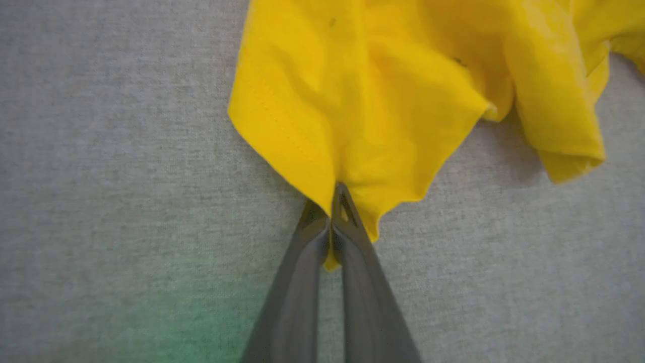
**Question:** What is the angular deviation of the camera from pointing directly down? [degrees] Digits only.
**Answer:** 13

